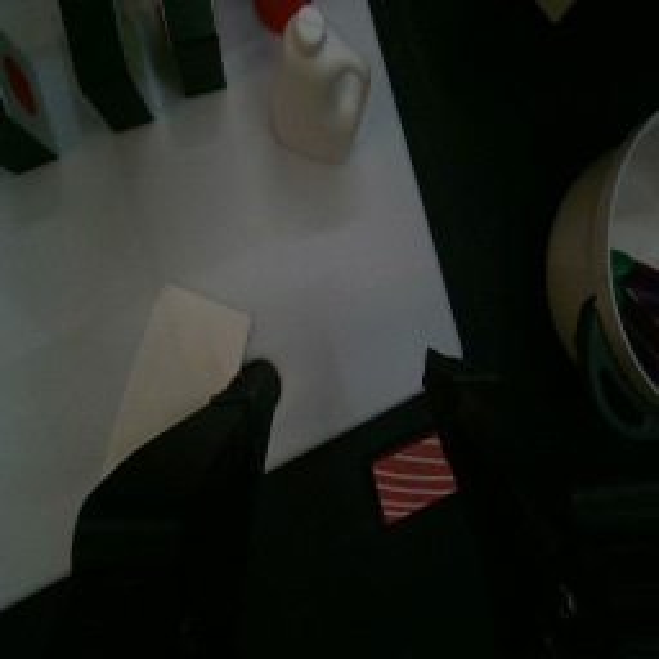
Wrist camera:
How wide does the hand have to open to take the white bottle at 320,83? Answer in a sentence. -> To grasp the white bottle at 320,83, the gripper must open about 3.9 cm.
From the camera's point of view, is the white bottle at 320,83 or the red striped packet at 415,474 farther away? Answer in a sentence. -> Comparing the white bottle at 320,83 and the red striped packet at 415,474, the more distant object is the red striped packet.
